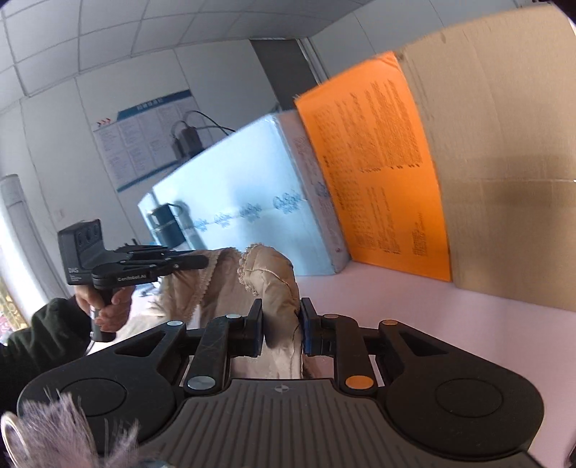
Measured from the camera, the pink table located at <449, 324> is 0.24 metres away.
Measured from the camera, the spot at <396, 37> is 2.70 metres away.
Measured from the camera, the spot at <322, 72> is 3.78 metres away.
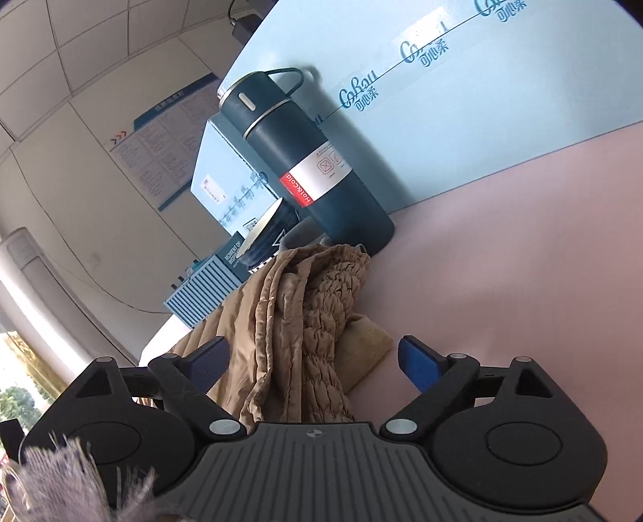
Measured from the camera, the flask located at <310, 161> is 0.27 metres away.
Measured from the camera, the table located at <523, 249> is 0.16 metres away.
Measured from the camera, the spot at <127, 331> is 1.81 metres away.
